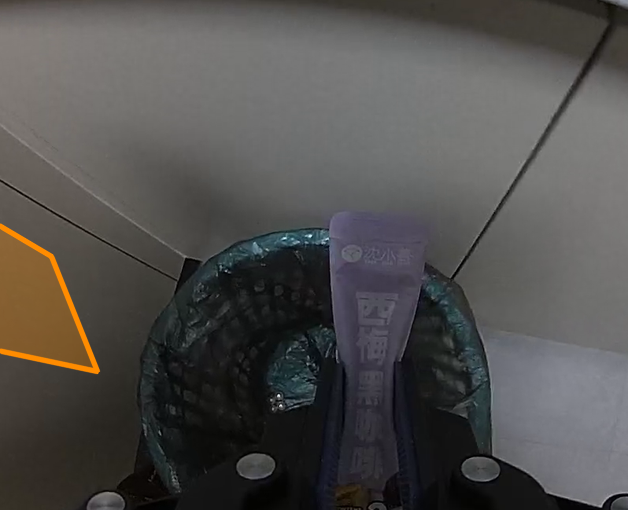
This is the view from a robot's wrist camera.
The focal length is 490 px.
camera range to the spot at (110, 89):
10.4 inches
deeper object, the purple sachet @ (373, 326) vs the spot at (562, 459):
The spot at (562, 459)
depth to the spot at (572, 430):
30.1 inches
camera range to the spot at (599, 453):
29.3 inches
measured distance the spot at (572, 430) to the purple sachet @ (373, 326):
33.3 inches
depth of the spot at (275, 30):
7.0 inches
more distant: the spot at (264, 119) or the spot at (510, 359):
The spot at (510, 359)
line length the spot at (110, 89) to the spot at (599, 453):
37.1 inches
